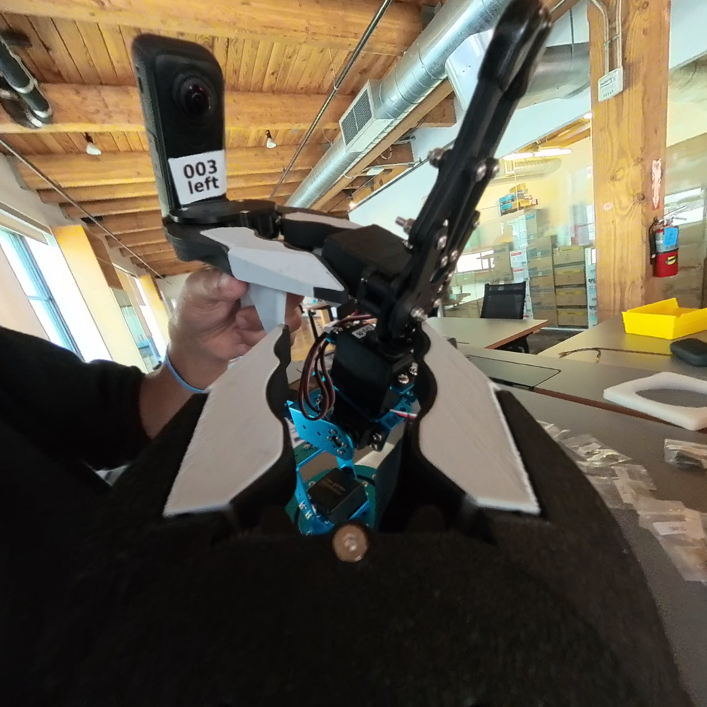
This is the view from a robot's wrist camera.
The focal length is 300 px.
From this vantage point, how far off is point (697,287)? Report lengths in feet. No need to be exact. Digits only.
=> 9
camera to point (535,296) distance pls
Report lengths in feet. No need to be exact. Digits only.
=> 14
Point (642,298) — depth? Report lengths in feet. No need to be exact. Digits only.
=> 7
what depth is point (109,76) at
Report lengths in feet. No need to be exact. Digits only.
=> 8
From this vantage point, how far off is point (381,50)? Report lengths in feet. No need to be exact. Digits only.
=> 8
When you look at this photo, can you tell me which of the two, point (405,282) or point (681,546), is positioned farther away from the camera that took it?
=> point (681,546)
